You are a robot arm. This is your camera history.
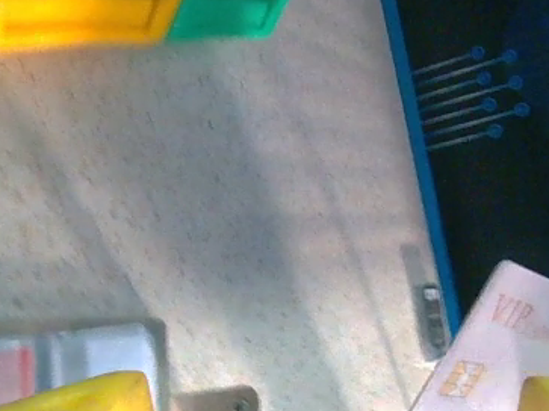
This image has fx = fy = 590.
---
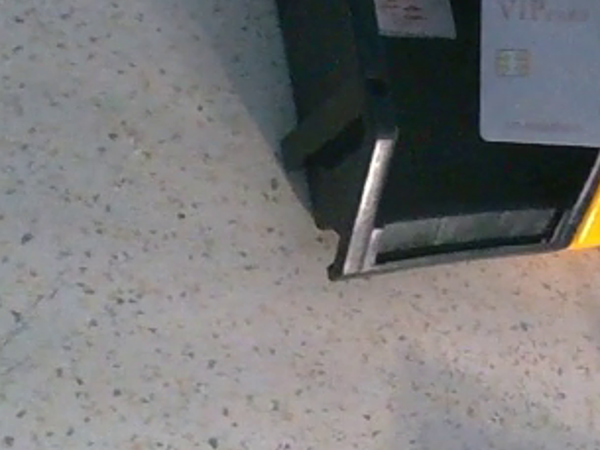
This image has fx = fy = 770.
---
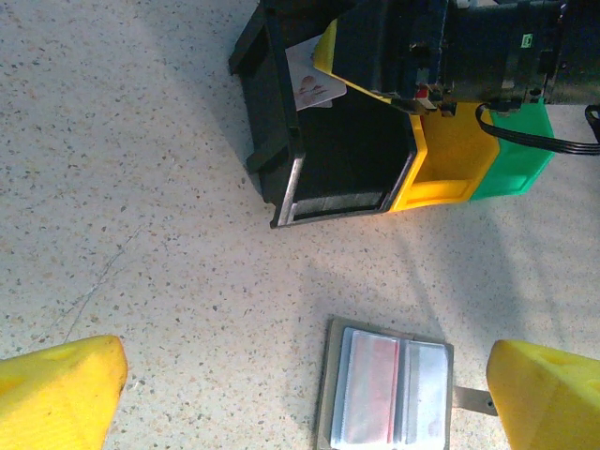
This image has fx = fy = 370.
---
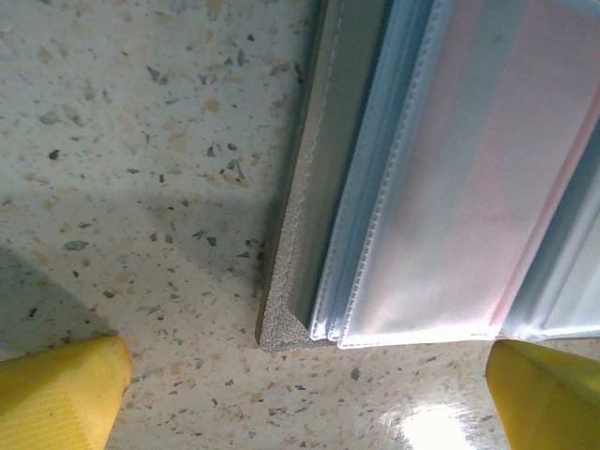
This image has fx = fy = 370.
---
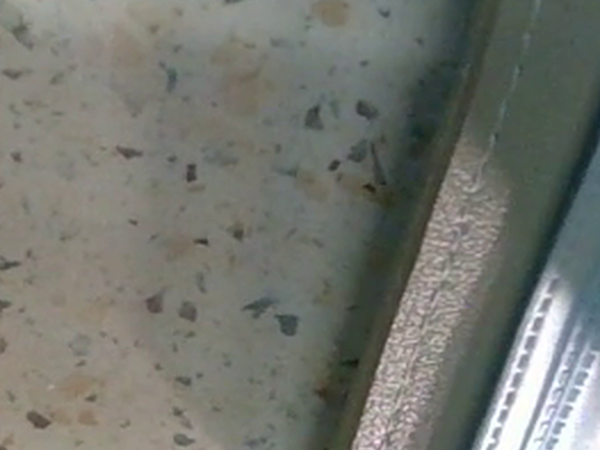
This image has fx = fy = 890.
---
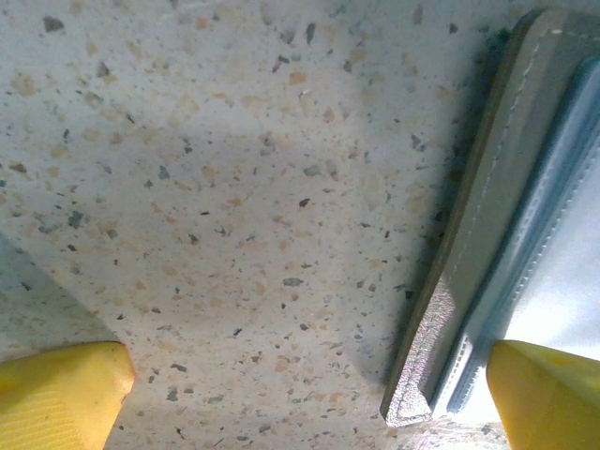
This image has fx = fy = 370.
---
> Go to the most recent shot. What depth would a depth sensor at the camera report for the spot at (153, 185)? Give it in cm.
Roughly 7.2 cm.
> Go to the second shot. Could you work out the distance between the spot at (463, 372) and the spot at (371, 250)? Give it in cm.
Roughly 8.6 cm.
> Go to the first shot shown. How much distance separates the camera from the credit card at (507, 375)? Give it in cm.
Roughly 13.4 cm.
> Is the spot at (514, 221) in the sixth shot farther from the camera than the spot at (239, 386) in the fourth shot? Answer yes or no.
No.
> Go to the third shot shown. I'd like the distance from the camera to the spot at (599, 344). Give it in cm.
Roughly 53.9 cm.
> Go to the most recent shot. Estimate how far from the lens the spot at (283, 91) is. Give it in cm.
Roughly 6.7 cm.
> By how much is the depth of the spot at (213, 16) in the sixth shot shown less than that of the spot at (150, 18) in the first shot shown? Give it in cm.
25.7 cm.
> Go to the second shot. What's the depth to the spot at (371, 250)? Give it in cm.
Roughly 28.7 cm.
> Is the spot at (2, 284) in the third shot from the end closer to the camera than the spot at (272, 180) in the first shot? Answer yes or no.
Yes.
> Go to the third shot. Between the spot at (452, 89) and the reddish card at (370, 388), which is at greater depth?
The reddish card at (370, 388).
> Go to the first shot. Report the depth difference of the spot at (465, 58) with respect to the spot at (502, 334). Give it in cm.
Roughly 65.0 cm.
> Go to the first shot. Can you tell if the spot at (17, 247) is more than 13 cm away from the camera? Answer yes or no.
Yes.
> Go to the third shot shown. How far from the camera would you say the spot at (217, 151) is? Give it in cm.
Roughly 29.9 cm.
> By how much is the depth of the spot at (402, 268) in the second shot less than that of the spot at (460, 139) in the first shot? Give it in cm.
47.5 cm.
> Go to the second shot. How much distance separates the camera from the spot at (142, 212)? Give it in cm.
Roughly 29.9 cm.
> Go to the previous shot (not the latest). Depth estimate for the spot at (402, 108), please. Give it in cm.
Roughly 8.0 cm.
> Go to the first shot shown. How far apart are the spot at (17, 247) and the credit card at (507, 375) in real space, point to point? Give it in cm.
Roughly 21.9 cm.
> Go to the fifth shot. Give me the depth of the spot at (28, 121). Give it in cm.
Roughly 7.7 cm.
